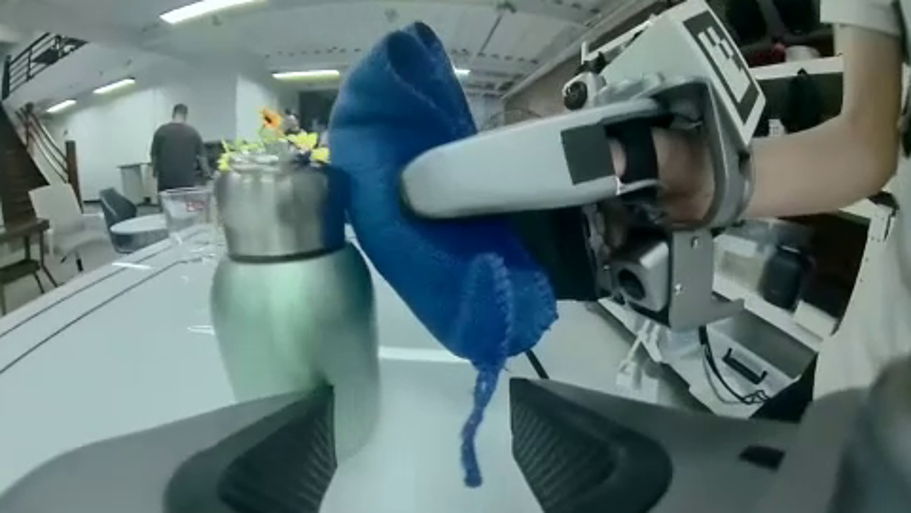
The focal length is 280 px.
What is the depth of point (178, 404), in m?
0.133
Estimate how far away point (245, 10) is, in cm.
237.2
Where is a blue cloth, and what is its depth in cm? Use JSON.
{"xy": [466, 281], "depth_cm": 11.8}
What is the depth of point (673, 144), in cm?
10.9
